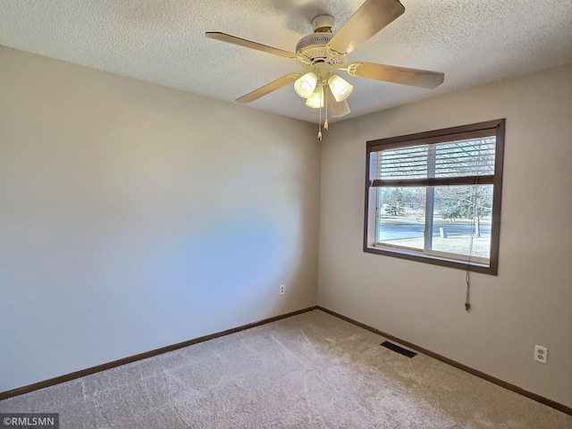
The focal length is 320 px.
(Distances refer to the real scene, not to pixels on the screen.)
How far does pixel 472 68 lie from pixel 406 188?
3.97 ft

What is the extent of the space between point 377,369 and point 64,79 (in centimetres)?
324

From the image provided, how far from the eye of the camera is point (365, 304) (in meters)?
3.43

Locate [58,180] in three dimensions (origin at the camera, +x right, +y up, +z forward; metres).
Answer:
(-1.63, 0.24, 2.27)

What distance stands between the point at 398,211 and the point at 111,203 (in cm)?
264

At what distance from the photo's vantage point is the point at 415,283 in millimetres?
2980

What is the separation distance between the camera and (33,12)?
1.66 meters

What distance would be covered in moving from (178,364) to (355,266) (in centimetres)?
201

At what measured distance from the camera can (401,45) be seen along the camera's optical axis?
1913mm

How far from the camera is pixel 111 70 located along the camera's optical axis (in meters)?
2.39

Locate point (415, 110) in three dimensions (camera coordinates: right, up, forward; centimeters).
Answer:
(121, 97, 297)

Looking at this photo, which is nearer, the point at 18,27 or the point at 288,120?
the point at 18,27

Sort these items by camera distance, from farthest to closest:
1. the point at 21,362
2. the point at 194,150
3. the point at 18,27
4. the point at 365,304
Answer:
the point at 365,304
the point at 194,150
the point at 21,362
the point at 18,27

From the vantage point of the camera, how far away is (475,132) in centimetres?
255

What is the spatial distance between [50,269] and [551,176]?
11.7 feet

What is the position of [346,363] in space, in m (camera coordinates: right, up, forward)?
(0.51, -1.26, 2.69)

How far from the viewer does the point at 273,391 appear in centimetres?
229

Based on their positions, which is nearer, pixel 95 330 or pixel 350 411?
pixel 350 411

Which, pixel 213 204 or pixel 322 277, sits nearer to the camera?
pixel 213 204

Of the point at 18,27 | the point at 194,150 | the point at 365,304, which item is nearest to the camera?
the point at 18,27

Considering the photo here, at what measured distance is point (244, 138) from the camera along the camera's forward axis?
3240 millimetres

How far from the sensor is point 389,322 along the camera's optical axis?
3.20 metres

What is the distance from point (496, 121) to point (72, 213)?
10.7ft
